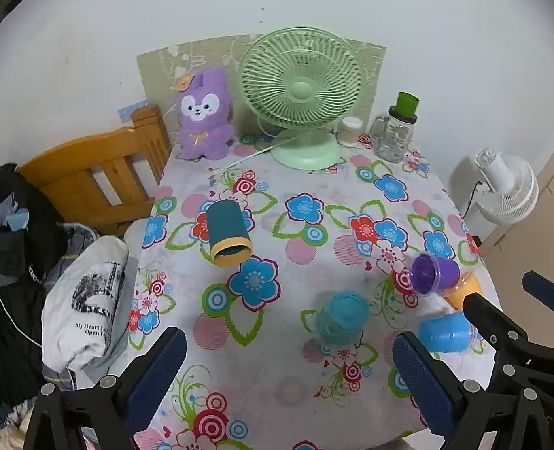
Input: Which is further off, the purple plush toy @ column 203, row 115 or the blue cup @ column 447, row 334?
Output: the purple plush toy
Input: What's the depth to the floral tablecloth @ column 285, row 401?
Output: ~10.9 inches
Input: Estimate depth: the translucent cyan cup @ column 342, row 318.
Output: ~10.8 inches
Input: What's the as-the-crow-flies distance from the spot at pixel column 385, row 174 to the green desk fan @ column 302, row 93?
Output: ~12.1 inches
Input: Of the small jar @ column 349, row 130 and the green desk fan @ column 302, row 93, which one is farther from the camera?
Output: the small jar
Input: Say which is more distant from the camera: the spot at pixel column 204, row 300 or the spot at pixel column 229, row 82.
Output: the spot at pixel column 229, row 82
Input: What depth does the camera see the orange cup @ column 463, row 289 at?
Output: ~12.4 inches
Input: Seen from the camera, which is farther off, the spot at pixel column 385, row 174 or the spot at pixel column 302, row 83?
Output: the spot at pixel column 385, row 174
